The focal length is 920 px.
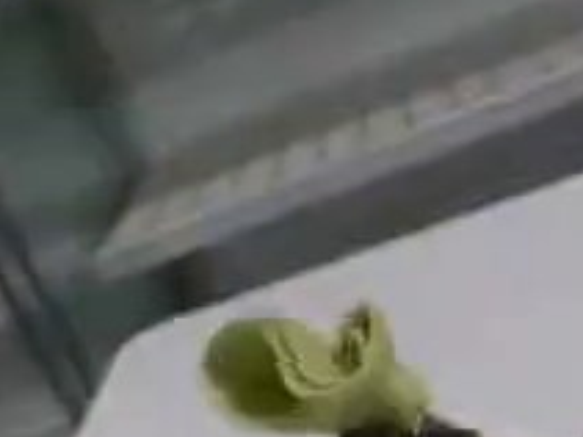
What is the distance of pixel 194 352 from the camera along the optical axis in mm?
602

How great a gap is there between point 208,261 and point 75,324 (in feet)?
1.409

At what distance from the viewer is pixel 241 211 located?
1.090m

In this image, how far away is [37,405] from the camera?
4.953 ft

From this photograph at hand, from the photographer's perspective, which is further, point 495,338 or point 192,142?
point 192,142

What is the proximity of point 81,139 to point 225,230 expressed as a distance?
0.329m

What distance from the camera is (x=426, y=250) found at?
0.605 meters

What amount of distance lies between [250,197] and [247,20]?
1.314ft

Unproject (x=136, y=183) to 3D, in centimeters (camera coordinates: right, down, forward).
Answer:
(-22.6, -5.1, 137.3)

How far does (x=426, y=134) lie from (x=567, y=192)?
46.2 cm

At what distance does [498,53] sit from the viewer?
1197mm

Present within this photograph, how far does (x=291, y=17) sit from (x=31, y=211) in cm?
52.2

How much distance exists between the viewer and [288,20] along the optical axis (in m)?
1.381

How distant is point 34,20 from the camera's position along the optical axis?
52.15 inches

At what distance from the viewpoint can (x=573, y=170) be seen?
140.2 centimetres

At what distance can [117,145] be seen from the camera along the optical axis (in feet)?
4.693

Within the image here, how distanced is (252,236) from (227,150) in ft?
0.650

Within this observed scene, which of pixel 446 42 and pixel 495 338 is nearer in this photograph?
pixel 495 338

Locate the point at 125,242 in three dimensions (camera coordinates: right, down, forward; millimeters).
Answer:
(-201, 29, 1140)

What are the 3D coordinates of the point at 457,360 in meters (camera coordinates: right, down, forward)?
(0.086, 0.073, 0.465)
